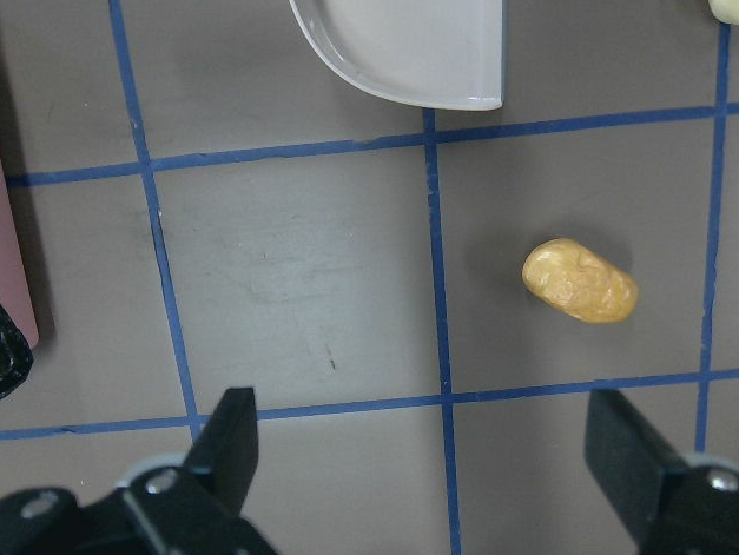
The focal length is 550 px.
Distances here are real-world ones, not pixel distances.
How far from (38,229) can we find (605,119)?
0.490 metres

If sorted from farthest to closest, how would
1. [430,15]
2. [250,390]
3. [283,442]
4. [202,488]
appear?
[283,442] → [430,15] → [250,390] → [202,488]

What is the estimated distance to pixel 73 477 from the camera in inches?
20.35

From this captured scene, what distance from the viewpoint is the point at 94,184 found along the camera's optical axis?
46.2 centimetres

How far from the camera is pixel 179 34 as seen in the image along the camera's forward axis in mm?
442

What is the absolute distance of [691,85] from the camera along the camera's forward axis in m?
0.449

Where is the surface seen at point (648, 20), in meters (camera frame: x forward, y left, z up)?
(0.441, -0.229, 0.210)

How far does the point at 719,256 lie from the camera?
47.2cm

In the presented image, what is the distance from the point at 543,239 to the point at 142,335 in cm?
36.2

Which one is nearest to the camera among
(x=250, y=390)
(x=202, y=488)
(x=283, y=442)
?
(x=202, y=488)

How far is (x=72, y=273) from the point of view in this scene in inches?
18.71

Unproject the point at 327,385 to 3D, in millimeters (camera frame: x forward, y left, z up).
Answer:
(489, 38, -97)

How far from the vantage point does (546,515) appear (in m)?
0.510

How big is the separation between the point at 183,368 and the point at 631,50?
0.470 m

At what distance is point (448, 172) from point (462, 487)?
0.289 meters

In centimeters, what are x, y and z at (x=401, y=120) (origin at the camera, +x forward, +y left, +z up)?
(45.4, -2.7, 13.1)

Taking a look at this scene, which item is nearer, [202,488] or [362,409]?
[202,488]

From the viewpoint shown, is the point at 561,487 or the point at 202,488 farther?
the point at 561,487

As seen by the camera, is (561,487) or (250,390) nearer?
(250,390)

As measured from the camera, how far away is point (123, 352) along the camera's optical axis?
48.7cm

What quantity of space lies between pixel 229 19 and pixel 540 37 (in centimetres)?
25.3

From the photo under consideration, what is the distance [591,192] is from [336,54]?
24.3 cm

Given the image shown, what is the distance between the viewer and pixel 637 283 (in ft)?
1.561
